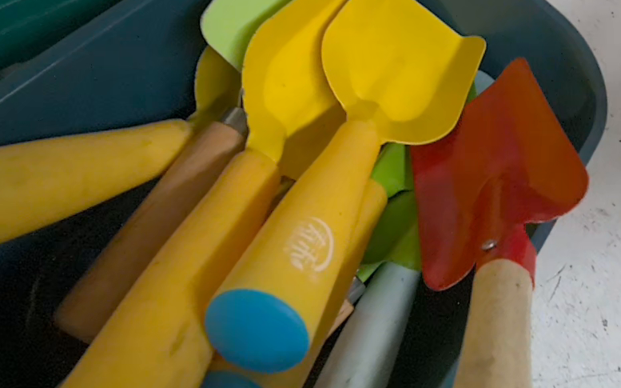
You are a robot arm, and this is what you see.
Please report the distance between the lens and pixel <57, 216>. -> 18.9 centimeters
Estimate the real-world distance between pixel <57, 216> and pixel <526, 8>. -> 20.3 centimeters
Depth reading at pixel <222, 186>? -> 18.7 centimeters
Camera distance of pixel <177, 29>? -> 23.1 centimeters
